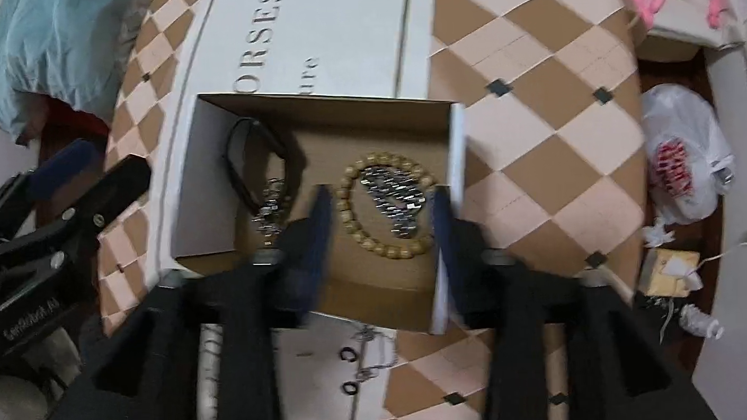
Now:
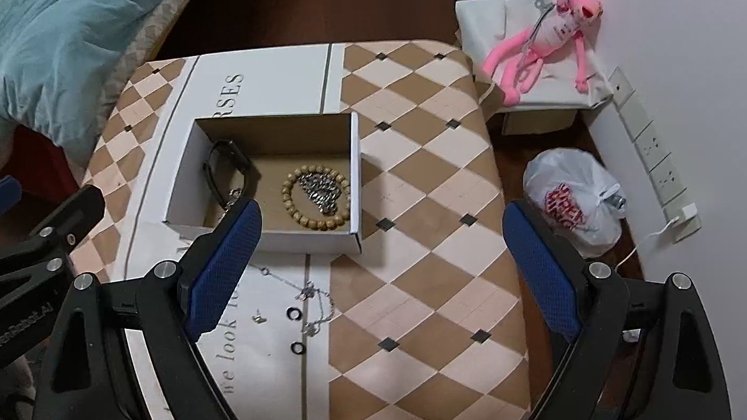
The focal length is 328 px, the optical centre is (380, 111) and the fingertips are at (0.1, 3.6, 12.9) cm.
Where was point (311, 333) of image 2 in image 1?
[366, 376]
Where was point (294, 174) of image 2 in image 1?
[355, 167]
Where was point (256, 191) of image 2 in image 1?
[300, 185]
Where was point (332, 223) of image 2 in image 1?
[409, 252]
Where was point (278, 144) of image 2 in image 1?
[334, 117]
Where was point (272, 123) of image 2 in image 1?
[328, 103]
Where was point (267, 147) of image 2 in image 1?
[318, 117]
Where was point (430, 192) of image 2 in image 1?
[556, 213]
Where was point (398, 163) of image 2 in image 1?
[516, 159]
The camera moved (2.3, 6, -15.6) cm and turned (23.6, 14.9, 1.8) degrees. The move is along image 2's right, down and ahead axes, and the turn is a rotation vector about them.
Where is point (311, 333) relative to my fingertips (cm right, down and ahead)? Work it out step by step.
In image 1: (366, 376)
Lens distortion: too large to triangulate
Depth by eye ≈ 24.0 cm
Right of the camera ≈ -6.2 cm
Down from the camera ≈ 19.9 cm
From the fingertips = (right, down, depth) − fingertips = (-6.2, 19.9, 24.0) − (0.1, 3.6, 12.9) = (-6.3, 16.3, 11.1) cm
Between the fingers? no
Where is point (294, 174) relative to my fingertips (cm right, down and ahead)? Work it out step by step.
In image 1: (355, 167)
Lens distortion: small
With the camera's turn undone = (355, 167) rotated by (-23.6, -14.9, -1.8) degrees = (255, 339)
Parallax in y = 339 − 174 = 165 px
Pixels from centre = 339 − 111 = 228 px
Depth = (focal length × move down − pixels from centre × move ahead) ÷ parallax = (328 × 6 − 228 × (-15.6)) ÷ 165 = (1968 − (-3556.8)) ÷ 165 = 5524.8 ÷ 165 = 33.5 cm
Right of the camera ≈ -9.2 cm
Down from the camera ≈ 6.6 cm
From the fingertips = (right, down, depth) − fingertips = (-9.2, 6.6, 33.5) − (0.1, 3.6, 12.9) = (-9.3, 3.0, 20.6) cm
Between the fingers? no
